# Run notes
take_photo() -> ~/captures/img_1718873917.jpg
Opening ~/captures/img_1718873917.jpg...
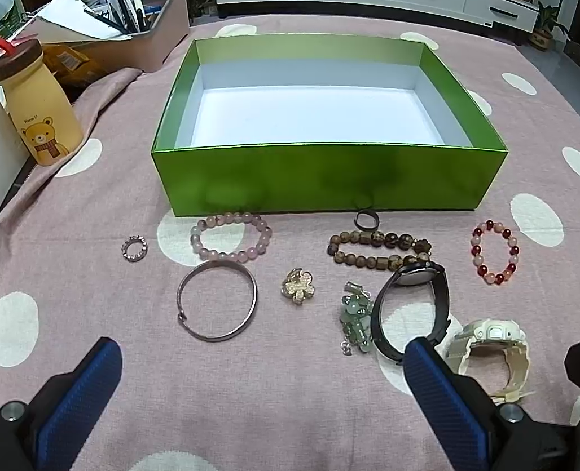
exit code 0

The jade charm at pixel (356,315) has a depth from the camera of 21.7 cm.
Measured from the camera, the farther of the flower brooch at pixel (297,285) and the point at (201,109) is the point at (201,109).
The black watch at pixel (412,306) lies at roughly 23.9 cm from the camera.
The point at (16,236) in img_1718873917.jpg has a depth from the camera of 26.2 cm.
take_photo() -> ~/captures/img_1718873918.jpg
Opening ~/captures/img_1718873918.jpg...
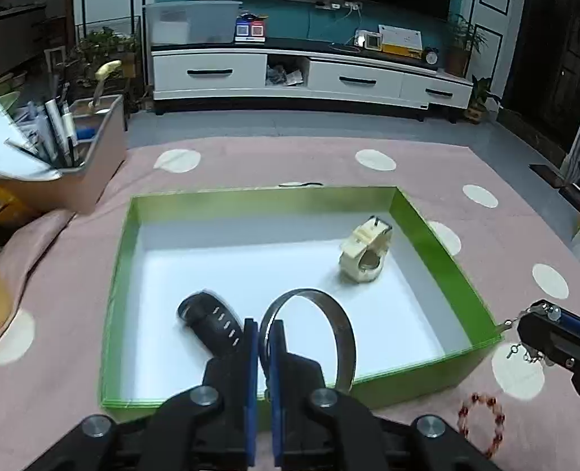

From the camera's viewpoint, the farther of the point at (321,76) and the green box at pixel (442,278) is the point at (321,76).
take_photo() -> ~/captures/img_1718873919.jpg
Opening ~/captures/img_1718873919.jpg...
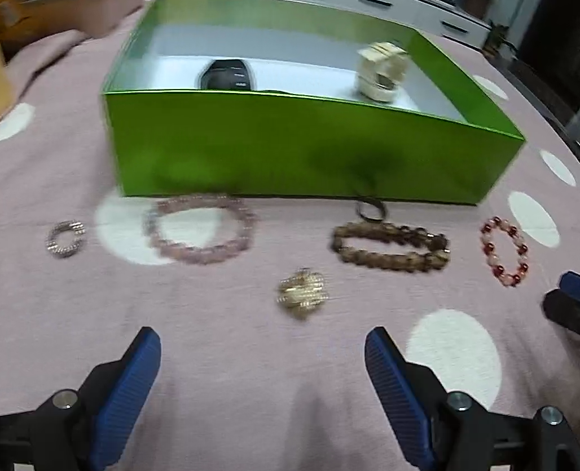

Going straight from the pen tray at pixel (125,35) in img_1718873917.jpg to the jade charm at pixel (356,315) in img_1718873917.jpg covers 45.5 cm.
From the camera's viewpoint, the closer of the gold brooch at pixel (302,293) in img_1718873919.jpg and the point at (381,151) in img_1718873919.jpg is the gold brooch at pixel (302,293) in img_1718873919.jpg.
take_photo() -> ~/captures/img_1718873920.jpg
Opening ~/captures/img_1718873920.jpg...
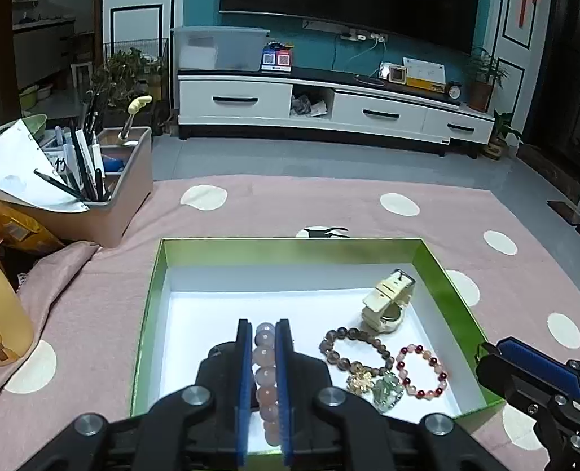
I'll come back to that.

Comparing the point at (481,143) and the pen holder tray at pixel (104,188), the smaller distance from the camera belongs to the pen holder tray at pixel (104,188).
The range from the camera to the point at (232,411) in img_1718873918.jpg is 7.4 cm.
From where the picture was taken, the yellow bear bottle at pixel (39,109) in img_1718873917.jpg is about 27.3 cm away.
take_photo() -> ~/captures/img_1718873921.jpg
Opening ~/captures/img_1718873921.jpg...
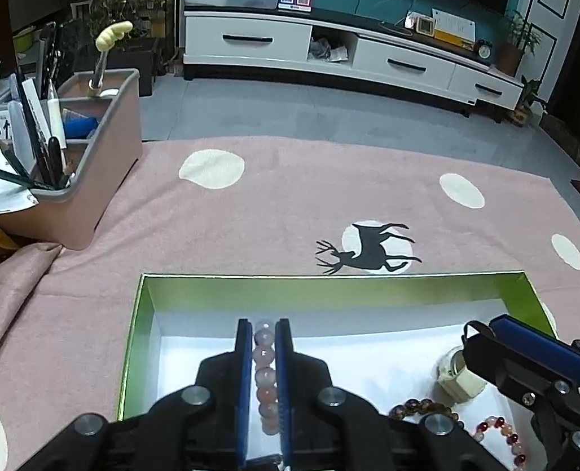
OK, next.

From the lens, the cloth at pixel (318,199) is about 36.0 cm away.
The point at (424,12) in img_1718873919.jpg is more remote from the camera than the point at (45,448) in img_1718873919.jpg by 162.1 cm.
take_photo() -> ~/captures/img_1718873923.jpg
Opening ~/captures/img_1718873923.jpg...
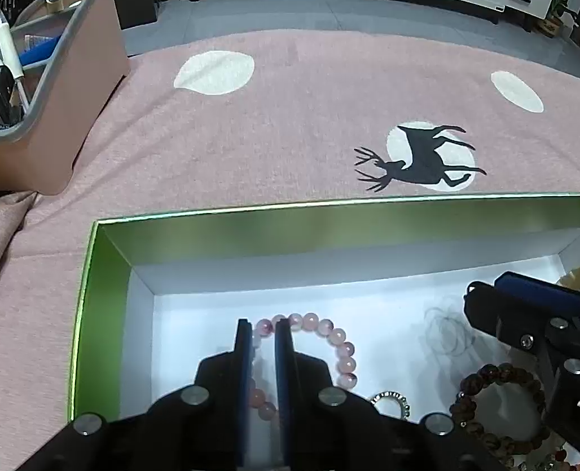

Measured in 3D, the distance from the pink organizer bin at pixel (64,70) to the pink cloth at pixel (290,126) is 16.8 cm.
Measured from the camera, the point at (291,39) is 29.4 cm away.
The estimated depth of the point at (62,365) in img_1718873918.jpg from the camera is 23.0 cm.
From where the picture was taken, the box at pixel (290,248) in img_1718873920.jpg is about 34.1 cm away.
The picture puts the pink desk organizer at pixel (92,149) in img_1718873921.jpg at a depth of 24.8 cm.
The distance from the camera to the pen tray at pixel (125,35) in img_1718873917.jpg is 38.3 cm.
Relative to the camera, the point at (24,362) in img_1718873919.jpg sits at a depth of 12.2 cm.
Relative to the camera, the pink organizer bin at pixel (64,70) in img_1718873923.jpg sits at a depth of 18.1 cm.
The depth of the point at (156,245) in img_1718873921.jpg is 28.2 cm.
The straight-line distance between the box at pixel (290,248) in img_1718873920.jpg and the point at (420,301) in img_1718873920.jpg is 15.7 cm.
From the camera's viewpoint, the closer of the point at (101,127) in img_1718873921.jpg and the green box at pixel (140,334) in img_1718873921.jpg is the green box at pixel (140,334) in img_1718873921.jpg.
